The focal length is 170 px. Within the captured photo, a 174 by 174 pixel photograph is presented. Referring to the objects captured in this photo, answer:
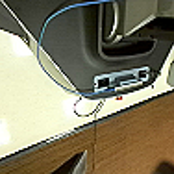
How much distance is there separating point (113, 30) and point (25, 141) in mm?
766

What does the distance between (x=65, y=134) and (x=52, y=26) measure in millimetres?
731

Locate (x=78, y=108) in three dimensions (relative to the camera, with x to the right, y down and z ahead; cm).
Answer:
(-4.4, 12.0, 95.9)

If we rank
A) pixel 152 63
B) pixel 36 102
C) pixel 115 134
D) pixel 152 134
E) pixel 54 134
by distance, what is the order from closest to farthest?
pixel 152 63, pixel 36 102, pixel 54 134, pixel 115 134, pixel 152 134

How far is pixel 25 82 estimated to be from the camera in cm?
79.3

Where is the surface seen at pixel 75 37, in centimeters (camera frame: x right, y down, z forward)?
(-3.0, -12.6, 44.0)

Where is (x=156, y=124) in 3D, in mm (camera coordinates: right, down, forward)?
(589, 324, 1364)

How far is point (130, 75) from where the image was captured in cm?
55.8

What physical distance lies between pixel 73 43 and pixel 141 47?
0.24 metres

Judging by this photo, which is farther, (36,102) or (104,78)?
(36,102)

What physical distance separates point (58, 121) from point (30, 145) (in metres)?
0.19

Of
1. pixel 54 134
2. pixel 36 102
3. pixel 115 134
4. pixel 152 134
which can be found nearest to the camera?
pixel 36 102

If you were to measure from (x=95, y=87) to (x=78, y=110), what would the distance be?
47.8 cm

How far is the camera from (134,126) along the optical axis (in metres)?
1.24

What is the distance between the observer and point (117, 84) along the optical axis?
51.4 centimetres

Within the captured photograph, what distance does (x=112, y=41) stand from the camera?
414 millimetres

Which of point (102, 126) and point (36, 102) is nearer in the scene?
point (36, 102)

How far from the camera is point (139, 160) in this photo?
148.1cm

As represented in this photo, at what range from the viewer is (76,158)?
0.387ft

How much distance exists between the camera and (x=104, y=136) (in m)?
1.15

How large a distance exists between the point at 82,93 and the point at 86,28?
17.9 centimetres

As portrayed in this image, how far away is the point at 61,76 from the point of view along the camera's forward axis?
0.54 metres
